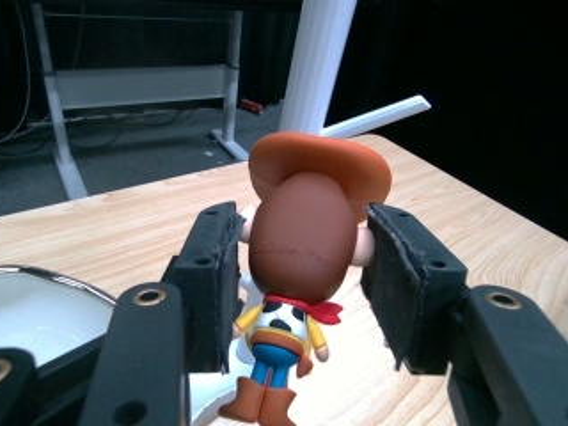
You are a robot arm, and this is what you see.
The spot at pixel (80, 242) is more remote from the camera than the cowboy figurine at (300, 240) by 26.9 cm.
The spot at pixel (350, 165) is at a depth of 10.1 cm.
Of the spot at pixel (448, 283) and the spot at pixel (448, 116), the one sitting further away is the spot at pixel (448, 116).
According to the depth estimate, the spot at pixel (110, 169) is 159.4 cm from the camera.
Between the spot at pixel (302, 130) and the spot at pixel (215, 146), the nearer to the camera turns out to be the spot at pixel (302, 130).
